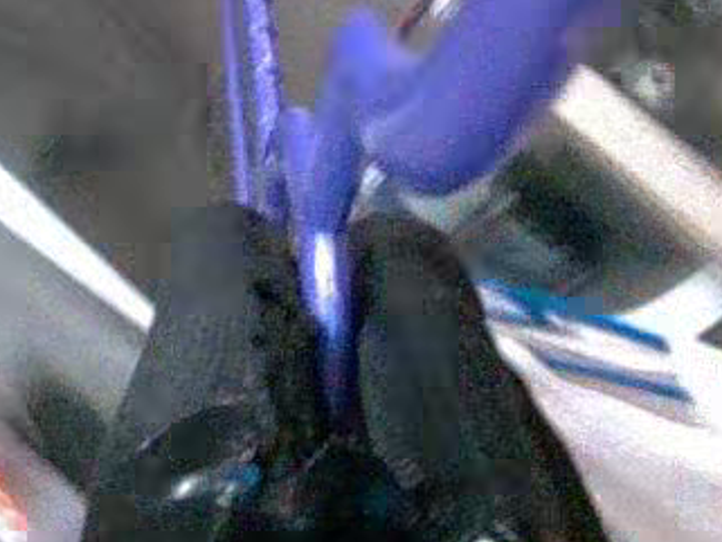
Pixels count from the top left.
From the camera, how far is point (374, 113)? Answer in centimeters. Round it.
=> Roughly 7 centimeters.
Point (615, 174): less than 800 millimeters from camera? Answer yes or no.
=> No.
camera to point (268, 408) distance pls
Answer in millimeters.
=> Roughly 63 millimeters.
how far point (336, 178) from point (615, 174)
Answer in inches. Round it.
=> Roughly 39 inches.
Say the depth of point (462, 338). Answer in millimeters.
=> Roughly 73 millimeters.
